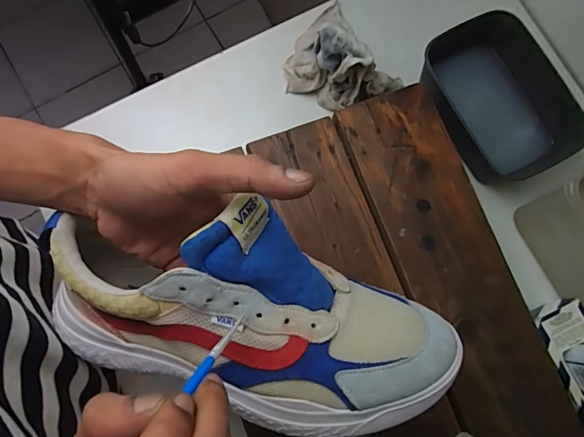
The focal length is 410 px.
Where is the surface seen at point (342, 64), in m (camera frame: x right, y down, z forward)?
(0.047, -0.147, 0.409)

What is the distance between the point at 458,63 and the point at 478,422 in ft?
1.19

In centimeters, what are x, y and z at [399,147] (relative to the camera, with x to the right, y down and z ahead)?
(10.5, -6.9, 41.8)

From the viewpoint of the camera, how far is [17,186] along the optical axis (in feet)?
0.85

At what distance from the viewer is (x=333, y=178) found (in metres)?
0.41

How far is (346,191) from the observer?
406 mm

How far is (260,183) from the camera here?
20.7 centimetres

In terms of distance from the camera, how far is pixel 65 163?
0.24 meters

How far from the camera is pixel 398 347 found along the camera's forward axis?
260 mm

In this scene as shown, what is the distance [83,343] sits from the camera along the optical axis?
0.28 metres

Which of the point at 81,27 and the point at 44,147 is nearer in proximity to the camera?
the point at 44,147

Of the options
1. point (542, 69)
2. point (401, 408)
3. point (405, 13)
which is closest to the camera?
point (401, 408)

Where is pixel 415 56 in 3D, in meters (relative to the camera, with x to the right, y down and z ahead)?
(0.156, -0.206, 0.551)

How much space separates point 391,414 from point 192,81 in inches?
15.49

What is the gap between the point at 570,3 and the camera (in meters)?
0.54

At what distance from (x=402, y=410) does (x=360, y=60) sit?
1.009 ft

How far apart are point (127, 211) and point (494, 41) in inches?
16.57

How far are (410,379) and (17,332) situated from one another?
0.835 feet

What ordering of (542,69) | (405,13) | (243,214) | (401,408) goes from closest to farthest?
(243,214) → (401,408) → (542,69) → (405,13)

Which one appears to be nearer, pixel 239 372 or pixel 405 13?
pixel 239 372

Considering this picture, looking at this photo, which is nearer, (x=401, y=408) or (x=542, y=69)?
(x=401, y=408)

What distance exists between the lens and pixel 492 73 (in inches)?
18.33

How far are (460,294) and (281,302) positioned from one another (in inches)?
8.50
